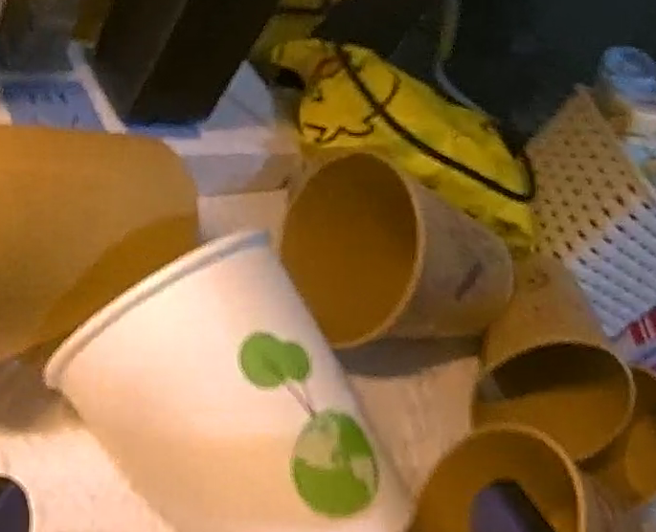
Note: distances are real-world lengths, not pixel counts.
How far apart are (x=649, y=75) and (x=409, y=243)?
7.11 inches

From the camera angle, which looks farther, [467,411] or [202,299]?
[467,411]

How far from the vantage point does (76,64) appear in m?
0.21

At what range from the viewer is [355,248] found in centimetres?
23.0

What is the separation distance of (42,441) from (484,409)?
0.20 meters

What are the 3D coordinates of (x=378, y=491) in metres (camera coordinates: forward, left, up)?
(0.131, -0.013, -0.053)

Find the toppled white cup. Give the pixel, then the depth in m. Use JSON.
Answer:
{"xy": [241, 417], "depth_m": 0.119}

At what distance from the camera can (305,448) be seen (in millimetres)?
123

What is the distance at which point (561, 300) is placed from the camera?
24.3cm

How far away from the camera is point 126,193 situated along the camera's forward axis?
0.14 metres

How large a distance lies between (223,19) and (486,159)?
0.478 feet

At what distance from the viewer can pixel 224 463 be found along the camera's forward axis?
0.12 m

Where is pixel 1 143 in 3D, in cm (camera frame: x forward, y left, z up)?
(11.7, 7.3, 3.0)

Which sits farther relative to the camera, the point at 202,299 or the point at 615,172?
the point at 615,172

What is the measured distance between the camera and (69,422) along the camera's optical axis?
0.15 meters

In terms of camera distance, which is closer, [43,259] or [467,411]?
[43,259]

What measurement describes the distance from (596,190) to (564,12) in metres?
0.21

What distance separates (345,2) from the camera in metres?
0.27
